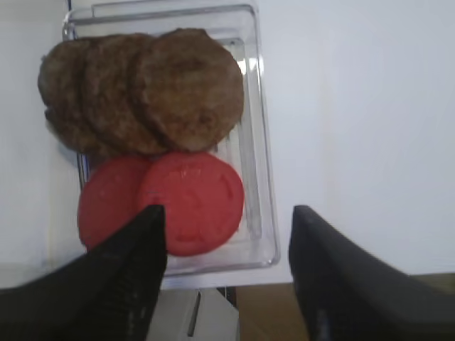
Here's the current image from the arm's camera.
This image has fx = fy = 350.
In the direction the gripper is pointing, how far off is the tomato slices at x=190, y=200, in cm? No need to be exact. Use a full sentence.
Answer: Looking down the gripper's axis, the fingertips are behind the tomato slices at x=190, y=200 by 13 cm.
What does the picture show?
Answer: It shows a clear tray of brown patty-like discs and red tomato-like slices on a white surface, with dark gripper fingers in front.
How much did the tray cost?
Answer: I can't tell the tray's price from a photo.
How far should you strafe to line up with the tomato slices at x=190, y=200, in cm? No need to be exact. Use a full sentence.
Answer: I need to move sideways to line up with the tomato slices at x=190, y=200, and the move is 3 cm left.
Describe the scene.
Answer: A clear rectangular tray sits on a white surface, holding three overlapping brown, patty-like discs and two red, tomato-like slices. Two dark gripper fingers reach in from the bottom of the view. A brown floor shows below the edge of the white surface.
